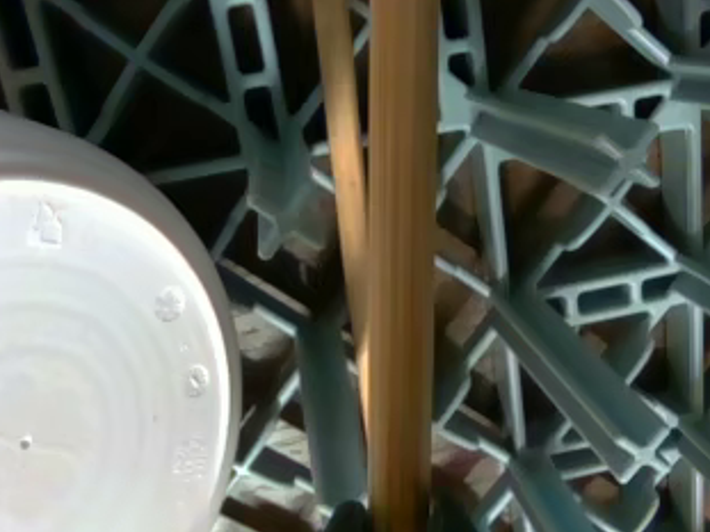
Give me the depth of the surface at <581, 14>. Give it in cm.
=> That's 18.8 centimeters.
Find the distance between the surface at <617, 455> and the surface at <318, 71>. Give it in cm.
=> About 11.3 centimeters, straight-line.
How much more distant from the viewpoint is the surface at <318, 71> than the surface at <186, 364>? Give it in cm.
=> Looks like 4.9 centimeters.
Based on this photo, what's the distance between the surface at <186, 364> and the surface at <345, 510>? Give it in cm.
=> It's about 5.5 centimeters.
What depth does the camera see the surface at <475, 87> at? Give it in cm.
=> Around 18.5 centimeters.
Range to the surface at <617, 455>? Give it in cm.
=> It's 13.1 centimeters away.
